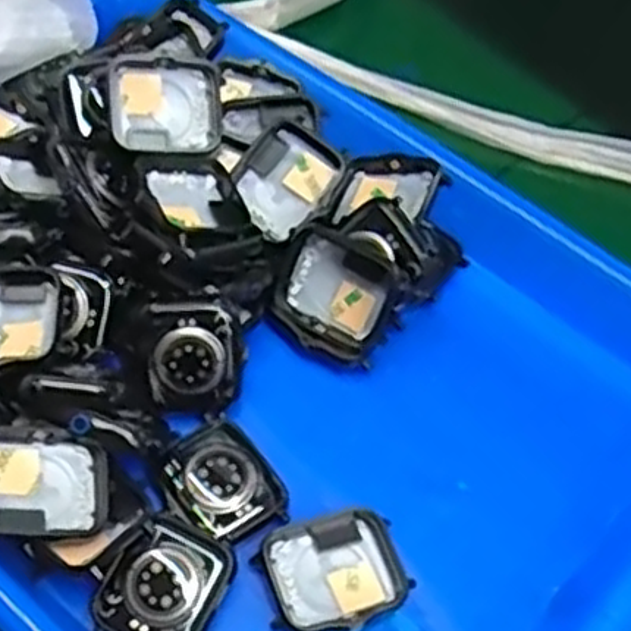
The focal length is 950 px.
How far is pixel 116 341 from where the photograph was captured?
346 mm

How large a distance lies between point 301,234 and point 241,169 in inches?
1.45

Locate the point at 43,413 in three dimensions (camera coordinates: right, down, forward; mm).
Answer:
(-89, 32, 303)

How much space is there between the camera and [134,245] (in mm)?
342

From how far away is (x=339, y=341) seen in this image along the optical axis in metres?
0.361

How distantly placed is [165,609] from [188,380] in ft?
0.265

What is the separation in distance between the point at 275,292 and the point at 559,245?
11.4 cm

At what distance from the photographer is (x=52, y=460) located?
306mm

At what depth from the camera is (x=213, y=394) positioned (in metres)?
0.334

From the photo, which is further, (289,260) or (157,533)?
(289,260)

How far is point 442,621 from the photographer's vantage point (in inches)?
12.26

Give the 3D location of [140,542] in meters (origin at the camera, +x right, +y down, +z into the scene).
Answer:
(-0.057, 0.073, 0.297)

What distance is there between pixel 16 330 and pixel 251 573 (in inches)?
4.59

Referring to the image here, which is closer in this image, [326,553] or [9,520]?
[9,520]

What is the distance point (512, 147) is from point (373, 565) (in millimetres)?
224

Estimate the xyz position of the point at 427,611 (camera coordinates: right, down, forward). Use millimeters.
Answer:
(37, 99, 313)

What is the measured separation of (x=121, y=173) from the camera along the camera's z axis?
0.355m

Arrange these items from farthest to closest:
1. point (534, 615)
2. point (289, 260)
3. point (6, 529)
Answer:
point (289, 260) > point (534, 615) > point (6, 529)

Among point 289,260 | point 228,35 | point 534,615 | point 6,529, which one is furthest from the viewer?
point 228,35

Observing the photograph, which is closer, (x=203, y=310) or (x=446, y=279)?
(x=203, y=310)

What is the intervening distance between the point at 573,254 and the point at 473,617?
0.149 m

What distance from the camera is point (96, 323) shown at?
1.127ft

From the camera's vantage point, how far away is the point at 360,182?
15.31 inches
